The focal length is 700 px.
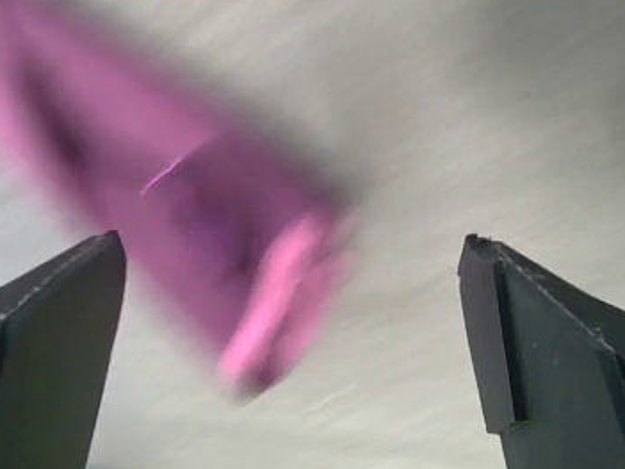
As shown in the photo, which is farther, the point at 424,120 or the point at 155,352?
the point at 155,352

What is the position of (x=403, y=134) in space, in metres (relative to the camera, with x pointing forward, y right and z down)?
(0.202, 0.026, -0.029)

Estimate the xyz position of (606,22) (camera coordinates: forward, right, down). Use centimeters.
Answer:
(15.9, 6.9, -4.9)

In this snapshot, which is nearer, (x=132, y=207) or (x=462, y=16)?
(x=462, y=16)

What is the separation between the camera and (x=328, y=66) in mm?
208

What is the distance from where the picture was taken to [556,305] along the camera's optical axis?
10.5cm

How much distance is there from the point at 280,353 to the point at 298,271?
0.136 ft

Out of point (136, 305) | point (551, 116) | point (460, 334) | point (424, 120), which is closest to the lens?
point (551, 116)

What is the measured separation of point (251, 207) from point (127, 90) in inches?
2.79

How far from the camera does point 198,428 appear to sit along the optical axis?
1.055 feet

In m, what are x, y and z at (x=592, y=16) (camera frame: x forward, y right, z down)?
(0.160, 0.066, -0.051)

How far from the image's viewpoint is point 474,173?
19.4 cm

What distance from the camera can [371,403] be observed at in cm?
25.2

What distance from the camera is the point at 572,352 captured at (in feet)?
0.321

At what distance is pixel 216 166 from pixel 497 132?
0.294ft

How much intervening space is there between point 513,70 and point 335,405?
143 millimetres

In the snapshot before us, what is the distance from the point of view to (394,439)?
0.251 meters

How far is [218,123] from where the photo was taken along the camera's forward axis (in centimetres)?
22.8

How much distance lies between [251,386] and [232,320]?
1.10 inches

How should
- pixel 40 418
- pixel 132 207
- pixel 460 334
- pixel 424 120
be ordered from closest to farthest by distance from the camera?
pixel 40 418
pixel 424 120
pixel 460 334
pixel 132 207

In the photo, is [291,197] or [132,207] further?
[132,207]

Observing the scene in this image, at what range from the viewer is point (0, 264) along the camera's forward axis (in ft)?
1.239

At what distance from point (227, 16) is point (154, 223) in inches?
3.24
